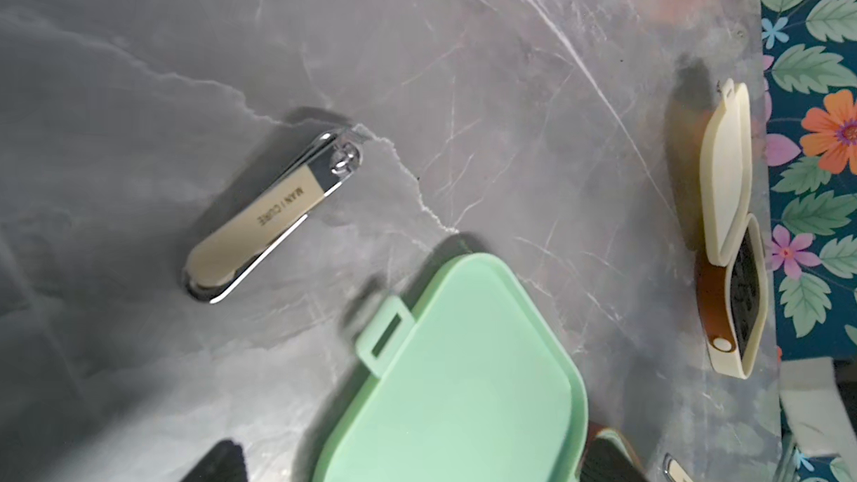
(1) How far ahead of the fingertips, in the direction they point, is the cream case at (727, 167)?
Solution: 0.242 metres
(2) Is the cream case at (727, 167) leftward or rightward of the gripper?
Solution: right
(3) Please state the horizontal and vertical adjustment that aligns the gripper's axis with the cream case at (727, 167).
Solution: right by 0.216 metres, down by 0.044 metres
